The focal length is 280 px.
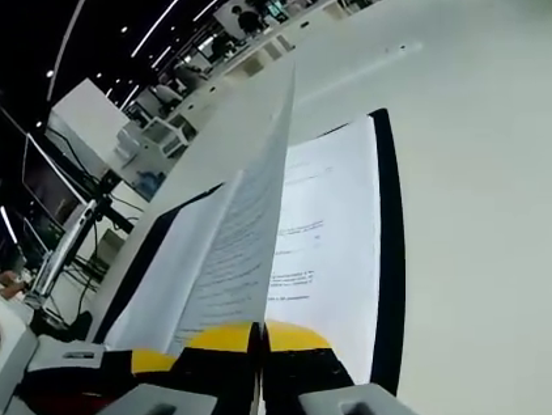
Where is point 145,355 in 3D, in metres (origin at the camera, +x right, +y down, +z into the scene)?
(-0.081, 0.095, 0.144)

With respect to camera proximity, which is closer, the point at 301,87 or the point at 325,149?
the point at 325,149

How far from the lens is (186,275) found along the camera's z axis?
11.53 inches

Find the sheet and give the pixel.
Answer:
[243,237]

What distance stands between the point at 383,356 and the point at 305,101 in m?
0.412

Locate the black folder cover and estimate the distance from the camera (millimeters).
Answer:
[386, 250], 165 millimeters

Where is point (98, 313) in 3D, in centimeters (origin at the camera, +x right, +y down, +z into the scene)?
(-34.6, 21.3, 43.5)

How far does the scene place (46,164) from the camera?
48.3cm

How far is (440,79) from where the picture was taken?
237 millimetres

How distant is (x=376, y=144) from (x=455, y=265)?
5.58 inches

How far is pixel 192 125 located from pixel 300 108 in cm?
278.7

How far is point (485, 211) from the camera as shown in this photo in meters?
0.131

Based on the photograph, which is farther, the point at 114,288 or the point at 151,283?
the point at 114,288

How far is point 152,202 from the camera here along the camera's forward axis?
0.707 meters

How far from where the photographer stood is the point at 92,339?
1.240 feet

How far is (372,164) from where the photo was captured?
22.1cm

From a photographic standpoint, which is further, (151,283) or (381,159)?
(151,283)

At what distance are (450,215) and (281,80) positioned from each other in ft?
2.034

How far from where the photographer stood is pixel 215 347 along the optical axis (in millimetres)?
83
